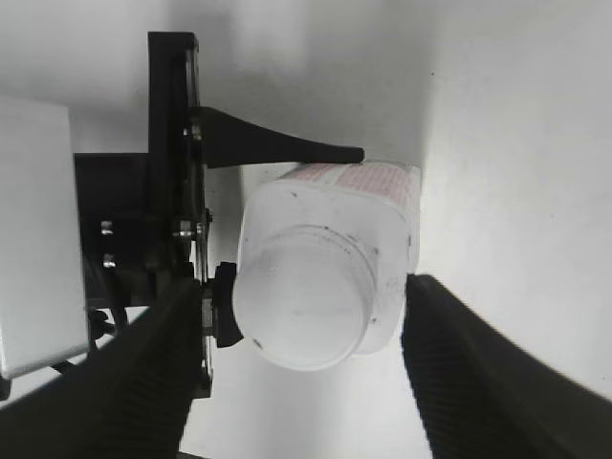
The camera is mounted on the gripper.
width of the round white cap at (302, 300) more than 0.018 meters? yes
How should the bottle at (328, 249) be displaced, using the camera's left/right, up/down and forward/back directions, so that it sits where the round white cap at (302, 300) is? left: 0.006 meters / down: 0.013 meters / back: 0.002 meters
